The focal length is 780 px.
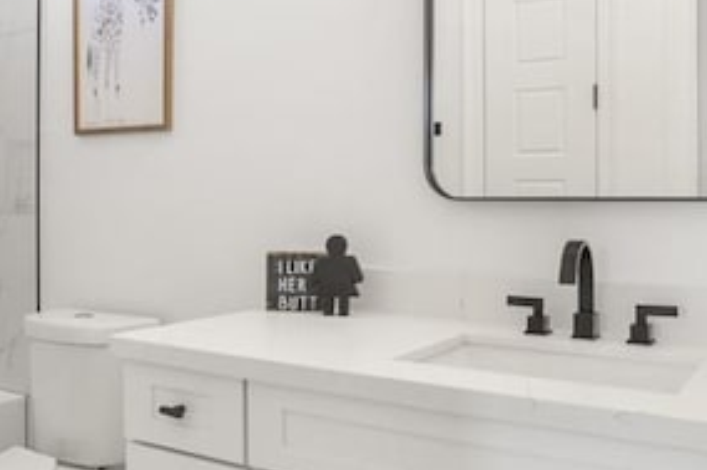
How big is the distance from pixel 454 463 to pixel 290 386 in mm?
289

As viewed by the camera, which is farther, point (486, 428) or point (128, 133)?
point (128, 133)

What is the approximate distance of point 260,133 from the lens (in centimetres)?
193

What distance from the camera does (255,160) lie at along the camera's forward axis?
1.94 metres

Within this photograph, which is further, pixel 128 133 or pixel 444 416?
pixel 128 133

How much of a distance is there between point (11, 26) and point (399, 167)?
1488mm

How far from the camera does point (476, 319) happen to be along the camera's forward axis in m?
1.63

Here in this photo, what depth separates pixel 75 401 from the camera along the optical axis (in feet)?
6.72

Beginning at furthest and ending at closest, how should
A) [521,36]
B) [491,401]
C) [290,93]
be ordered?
[290,93]
[521,36]
[491,401]

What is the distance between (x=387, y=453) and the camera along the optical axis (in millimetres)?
1152

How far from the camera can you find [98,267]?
227 centimetres

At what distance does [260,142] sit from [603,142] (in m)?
0.84

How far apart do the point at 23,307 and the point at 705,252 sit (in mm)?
1977

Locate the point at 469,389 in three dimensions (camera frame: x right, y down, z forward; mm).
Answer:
(158, 210, 1066)

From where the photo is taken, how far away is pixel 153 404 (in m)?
1.41

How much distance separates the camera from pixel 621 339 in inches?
57.6

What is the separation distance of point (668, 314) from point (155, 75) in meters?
1.43

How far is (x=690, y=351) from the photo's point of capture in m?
1.35

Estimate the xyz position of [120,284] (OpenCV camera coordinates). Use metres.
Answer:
(-0.66, 0.14, 2.22)

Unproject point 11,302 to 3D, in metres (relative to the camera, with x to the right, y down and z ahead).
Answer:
(-1.09, 0.21, 2.48)

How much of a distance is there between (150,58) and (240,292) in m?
0.69

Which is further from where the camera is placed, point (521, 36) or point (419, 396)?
point (521, 36)

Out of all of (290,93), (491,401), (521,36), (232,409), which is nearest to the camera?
(491,401)
